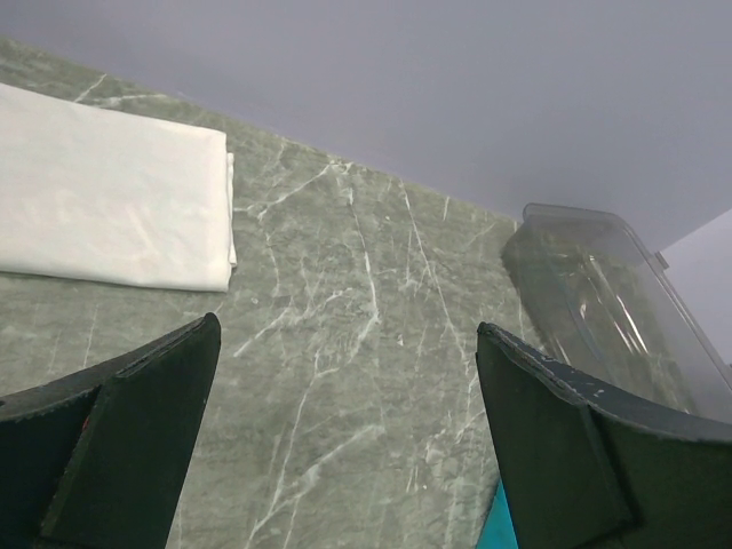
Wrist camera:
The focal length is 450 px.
The surface at (60, 175) is how far from the camera?

Around 41.9 centimetres.

What's the range from the camera to the surface at (308, 93)?

Around 58.3 centimetres.

Tell me: the surface at (447, 125) or the surface at (198, 439), which is nearer the camera?

The surface at (198, 439).

